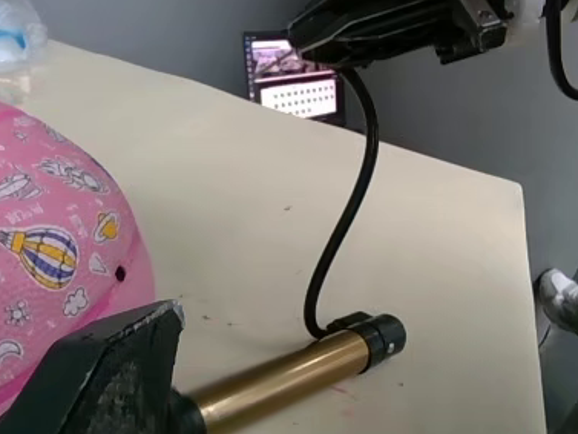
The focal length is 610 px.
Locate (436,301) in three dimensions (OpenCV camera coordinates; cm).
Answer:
(11.7, 6.6, 47.0)

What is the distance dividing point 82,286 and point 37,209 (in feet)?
0.09

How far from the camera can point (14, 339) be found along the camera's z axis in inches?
7.06

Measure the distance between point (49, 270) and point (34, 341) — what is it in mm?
22

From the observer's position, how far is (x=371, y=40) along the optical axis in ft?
0.95

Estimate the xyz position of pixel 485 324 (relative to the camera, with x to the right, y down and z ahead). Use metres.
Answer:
(0.152, 0.083, 0.456)

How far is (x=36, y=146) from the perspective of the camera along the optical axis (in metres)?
0.22

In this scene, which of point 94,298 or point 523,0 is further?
point 523,0

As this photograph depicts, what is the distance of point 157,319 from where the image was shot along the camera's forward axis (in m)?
0.09

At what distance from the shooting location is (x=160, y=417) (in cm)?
9.2

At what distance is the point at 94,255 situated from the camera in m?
0.20

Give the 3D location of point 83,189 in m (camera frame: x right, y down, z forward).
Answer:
(-0.071, -0.010, 0.216)

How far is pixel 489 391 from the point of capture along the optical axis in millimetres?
389

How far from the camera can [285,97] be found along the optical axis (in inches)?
46.95

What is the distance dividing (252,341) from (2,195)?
0.744ft

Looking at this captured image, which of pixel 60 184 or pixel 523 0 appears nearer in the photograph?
pixel 60 184

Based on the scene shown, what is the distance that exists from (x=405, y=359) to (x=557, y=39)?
0.22 metres

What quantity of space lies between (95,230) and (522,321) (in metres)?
0.37

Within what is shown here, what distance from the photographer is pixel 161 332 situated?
0.10 m
